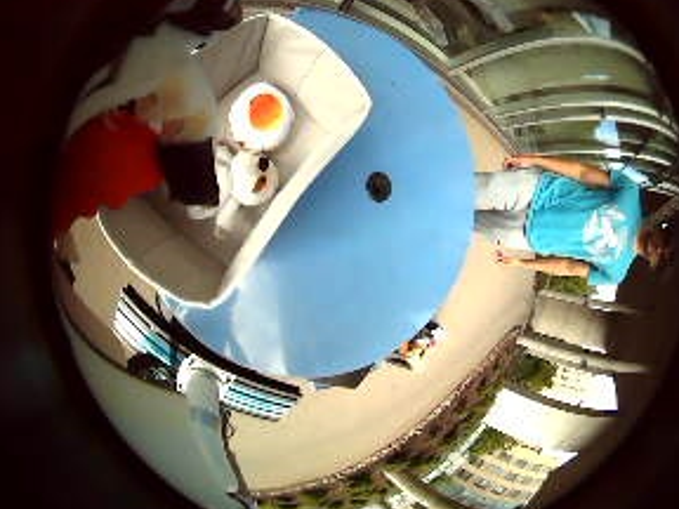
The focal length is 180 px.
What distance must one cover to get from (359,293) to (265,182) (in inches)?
12.88

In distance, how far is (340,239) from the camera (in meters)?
0.390

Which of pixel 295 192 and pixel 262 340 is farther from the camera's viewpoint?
pixel 262 340

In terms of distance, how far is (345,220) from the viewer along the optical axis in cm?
38.4

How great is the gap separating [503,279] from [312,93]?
419.7cm

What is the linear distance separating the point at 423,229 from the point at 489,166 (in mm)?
2710

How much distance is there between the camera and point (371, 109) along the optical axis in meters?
0.337

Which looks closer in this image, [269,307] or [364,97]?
[364,97]

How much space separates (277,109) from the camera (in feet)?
0.710

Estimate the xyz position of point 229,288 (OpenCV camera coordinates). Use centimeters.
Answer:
(-11.9, 4.0, 17.9)

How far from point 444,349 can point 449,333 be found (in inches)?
12.58

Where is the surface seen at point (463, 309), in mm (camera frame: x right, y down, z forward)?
(1712, 862, 2111)

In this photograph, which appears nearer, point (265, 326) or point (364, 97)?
point (364, 97)

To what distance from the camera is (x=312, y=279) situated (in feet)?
1.261

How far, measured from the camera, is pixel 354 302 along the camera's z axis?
1.458 feet

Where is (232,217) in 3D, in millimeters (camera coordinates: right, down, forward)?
(-166, -50, 249)

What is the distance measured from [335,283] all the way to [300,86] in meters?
0.406

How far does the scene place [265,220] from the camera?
245 mm

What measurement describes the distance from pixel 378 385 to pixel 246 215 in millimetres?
2227

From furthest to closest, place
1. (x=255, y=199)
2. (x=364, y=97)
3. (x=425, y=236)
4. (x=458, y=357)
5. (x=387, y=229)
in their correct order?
(x=458, y=357) > (x=425, y=236) > (x=387, y=229) > (x=255, y=199) > (x=364, y=97)

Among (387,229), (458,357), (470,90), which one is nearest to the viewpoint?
(387,229)

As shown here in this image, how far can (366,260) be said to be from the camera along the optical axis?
42.9 cm

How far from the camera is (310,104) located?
25.1 cm
